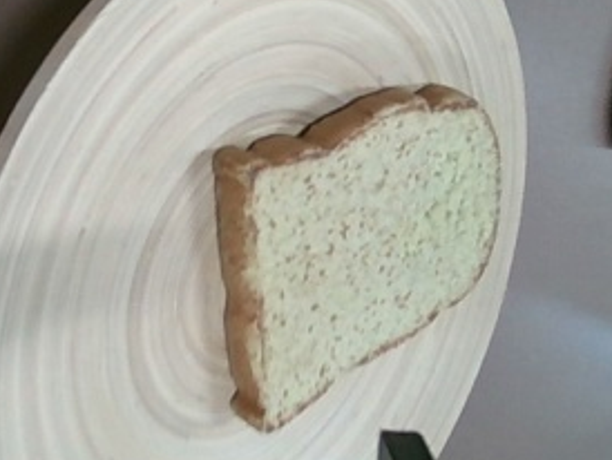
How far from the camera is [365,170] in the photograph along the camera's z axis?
34.1 cm

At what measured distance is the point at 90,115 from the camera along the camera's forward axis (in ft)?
0.77

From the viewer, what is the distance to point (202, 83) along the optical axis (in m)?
0.28

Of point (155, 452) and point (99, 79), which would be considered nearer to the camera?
point (99, 79)

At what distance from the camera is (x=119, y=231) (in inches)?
10.84

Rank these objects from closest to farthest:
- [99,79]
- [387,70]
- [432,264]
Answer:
[99,79]
[387,70]
[432,264]

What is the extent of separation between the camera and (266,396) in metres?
0.34

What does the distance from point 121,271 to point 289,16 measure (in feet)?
0.35

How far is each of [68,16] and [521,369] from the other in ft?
1.50

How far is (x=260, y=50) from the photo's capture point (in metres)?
0.30

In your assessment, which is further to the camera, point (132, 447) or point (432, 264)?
point (432, 264)

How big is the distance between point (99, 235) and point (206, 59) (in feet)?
0.22

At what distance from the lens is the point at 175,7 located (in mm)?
246

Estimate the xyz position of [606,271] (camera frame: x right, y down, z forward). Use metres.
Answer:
(0.229, 0.030, 0.707)

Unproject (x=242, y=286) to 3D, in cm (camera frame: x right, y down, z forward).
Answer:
(-2.4, 2.1, 32.4)

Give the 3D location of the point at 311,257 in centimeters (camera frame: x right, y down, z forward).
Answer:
(0.1, 1.0, 33.6)

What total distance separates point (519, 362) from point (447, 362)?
7.83 inches

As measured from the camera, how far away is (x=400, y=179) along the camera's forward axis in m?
0.36

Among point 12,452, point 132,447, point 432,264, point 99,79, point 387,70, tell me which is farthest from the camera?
point 432,264

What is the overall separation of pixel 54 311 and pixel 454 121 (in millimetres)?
188

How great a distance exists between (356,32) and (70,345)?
160 mm

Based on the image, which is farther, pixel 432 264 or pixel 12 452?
pixel 432 264

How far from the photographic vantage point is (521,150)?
42.1cm
